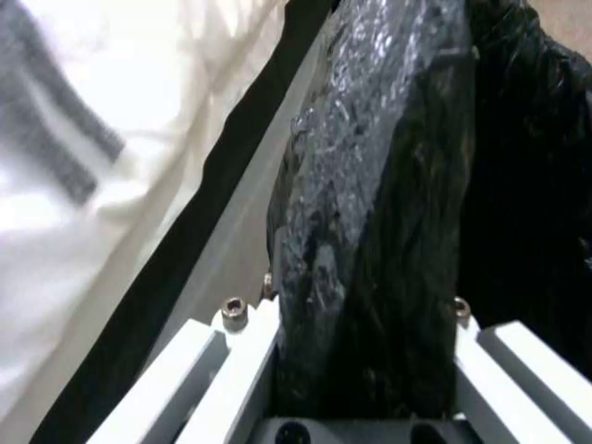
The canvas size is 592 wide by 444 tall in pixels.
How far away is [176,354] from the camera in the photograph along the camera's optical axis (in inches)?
2.97

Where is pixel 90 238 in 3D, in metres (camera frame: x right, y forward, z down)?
(-0.156, 0.229, 0.010)

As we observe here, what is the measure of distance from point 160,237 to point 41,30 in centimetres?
16.0

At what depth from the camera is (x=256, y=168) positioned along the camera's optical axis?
0.51 metres

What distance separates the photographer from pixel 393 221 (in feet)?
0.20

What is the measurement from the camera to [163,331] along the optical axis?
359 mm

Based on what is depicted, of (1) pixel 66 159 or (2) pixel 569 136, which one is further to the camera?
(1) pixel 66 159

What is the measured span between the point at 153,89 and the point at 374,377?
276 millimetres

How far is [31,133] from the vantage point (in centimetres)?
19.5

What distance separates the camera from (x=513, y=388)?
0.06 m

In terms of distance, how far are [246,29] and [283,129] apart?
0.632 ft

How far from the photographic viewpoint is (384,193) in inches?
2.40

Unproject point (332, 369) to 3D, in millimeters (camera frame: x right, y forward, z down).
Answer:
(8, 67, 25)

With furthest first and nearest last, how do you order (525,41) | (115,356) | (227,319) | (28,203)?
(115,356) > (28,203) > (525,41) > (227,319)

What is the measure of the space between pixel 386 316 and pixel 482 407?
0.02 m

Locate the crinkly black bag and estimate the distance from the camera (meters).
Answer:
(376, 203), 0.060 meters

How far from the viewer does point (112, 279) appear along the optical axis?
260 millimetres

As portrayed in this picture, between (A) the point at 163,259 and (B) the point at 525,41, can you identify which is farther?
(A) the point at 163,259
